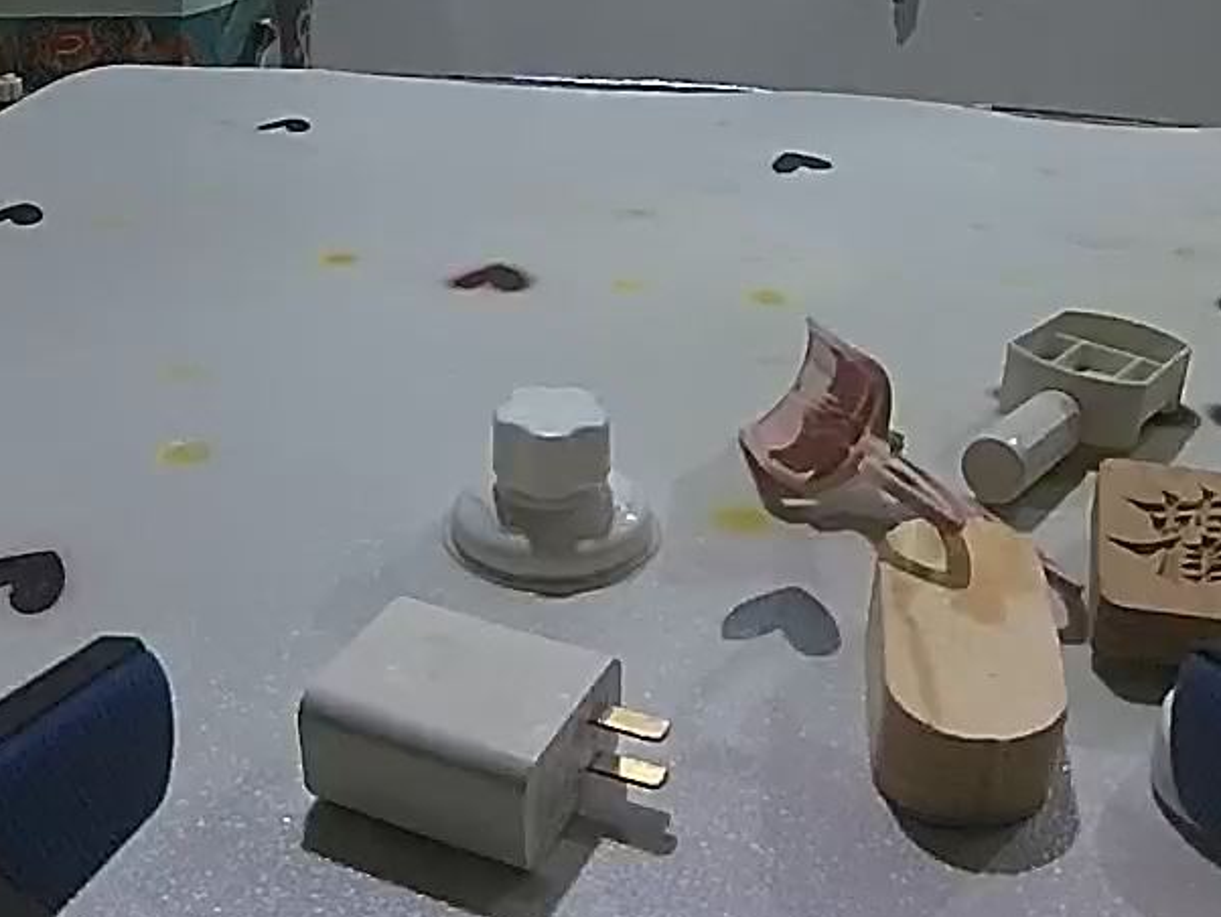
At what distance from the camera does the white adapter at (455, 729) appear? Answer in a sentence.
The camera is 0.278 m from the white adapter at (455, 729).
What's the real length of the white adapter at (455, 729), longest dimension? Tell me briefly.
Best guess, 0.074 m.
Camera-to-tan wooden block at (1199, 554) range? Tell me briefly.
Depth: 0.359 m.
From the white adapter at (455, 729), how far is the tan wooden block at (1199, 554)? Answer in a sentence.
The distance is about 0.191 m.
